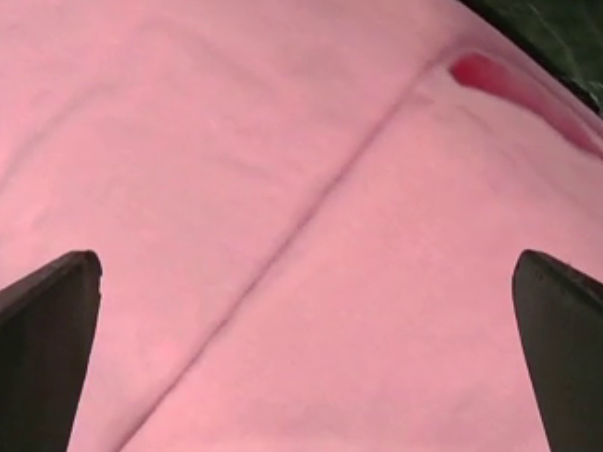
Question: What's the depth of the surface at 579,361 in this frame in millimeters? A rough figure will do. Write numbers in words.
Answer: one hundred fourteen millimetres

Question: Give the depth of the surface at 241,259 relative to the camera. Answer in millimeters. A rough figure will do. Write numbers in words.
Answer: two hundred ninety-three millimetres

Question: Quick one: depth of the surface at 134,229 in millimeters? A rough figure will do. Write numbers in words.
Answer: three hundred twelve millimetres

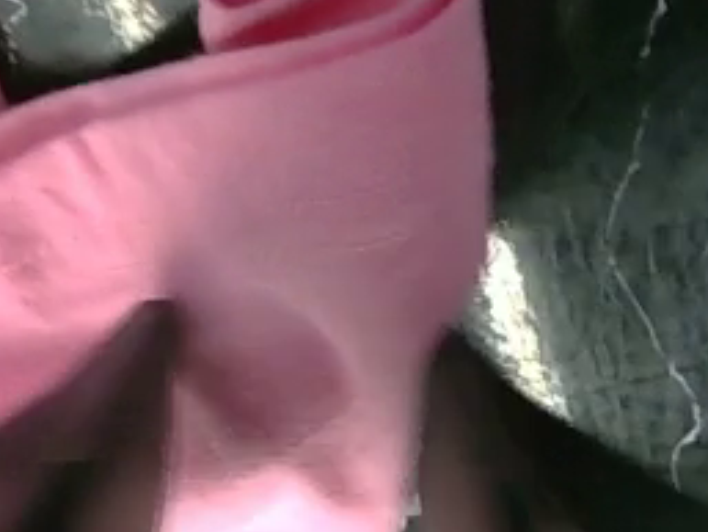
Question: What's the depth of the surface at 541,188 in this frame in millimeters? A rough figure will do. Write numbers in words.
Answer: one hundred thirty-eight millimetres

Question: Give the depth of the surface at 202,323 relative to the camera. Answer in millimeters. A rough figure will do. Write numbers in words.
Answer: one hundred thirty-nine millimetres

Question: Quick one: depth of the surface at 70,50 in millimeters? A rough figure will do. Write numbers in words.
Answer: one hundred forty-three millimetres

